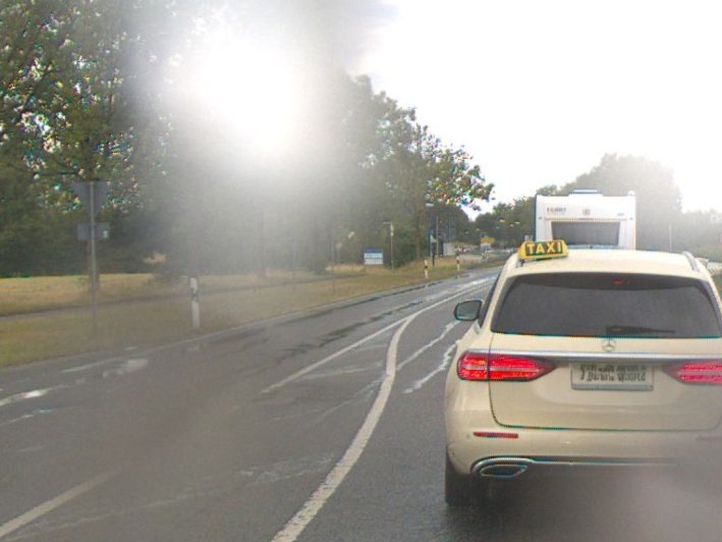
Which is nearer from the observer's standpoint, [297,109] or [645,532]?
[645,532]

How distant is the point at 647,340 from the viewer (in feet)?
28.2

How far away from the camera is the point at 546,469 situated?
850 cm

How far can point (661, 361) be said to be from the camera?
28.0 ft

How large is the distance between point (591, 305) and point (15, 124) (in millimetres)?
42023

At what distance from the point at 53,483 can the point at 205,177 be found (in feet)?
190

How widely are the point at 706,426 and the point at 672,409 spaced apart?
0.67 feet

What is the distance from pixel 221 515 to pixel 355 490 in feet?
3.65

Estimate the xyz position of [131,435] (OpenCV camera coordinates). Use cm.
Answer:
(-186, 129, 1399)

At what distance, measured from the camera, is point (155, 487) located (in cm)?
1072

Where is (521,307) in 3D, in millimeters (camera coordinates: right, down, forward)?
(848, 184, 8671)

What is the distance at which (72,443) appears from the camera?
1353cm

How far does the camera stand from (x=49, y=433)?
14563 mm

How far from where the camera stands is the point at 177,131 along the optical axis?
63.0m

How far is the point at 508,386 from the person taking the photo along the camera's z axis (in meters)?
8.64

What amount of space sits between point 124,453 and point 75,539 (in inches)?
156

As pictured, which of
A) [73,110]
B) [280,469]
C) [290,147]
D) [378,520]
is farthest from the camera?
[290,147]

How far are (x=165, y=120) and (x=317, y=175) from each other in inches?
567

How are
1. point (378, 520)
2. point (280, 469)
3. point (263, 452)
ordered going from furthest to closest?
point (263, 452), point (280, 469), point (378, 520)

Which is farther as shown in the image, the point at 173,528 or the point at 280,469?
the point at 280,469

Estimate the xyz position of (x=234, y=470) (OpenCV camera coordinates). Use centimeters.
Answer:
(-85, 130, 1156)

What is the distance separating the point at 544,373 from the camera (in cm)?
864

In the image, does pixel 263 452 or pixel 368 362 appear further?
pixel 368 362
